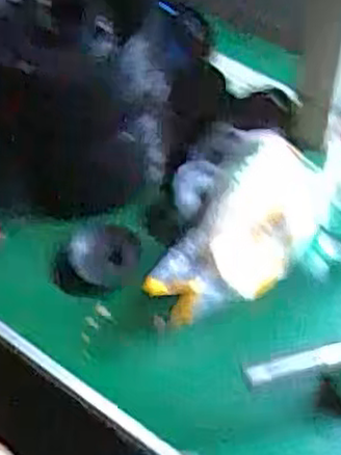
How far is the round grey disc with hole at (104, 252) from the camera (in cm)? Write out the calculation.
Endpoints: (67, 252), (141, 252)
True size ≈ 6.2 cm
Size in the image = 141 − 67 = 74 px
Focal length ≈ 750 px
Distance = focal length × true size / size in the image = 750 × 6.2 / 74 = 62.8 cm
